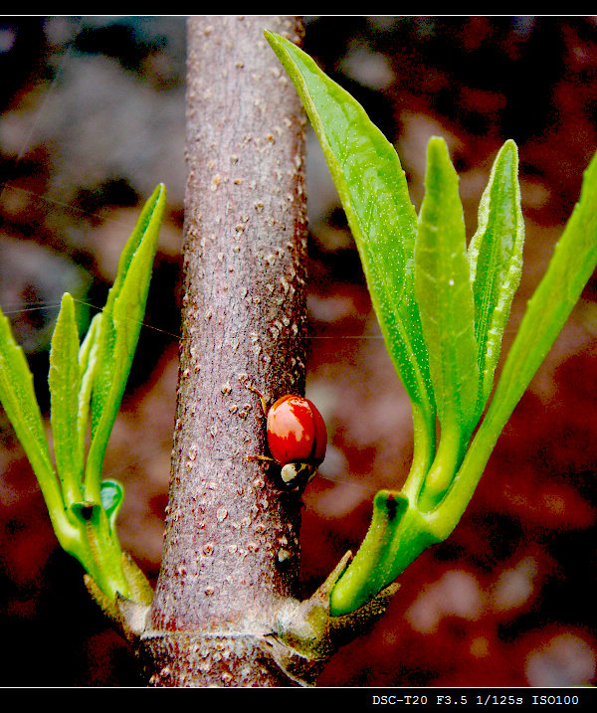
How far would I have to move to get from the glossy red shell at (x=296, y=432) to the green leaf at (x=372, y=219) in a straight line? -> 1.8 cm
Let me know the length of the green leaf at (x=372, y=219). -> 3.1 cm
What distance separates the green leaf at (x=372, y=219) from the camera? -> 5.1 cm
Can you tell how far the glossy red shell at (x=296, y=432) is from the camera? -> 5.9 cm
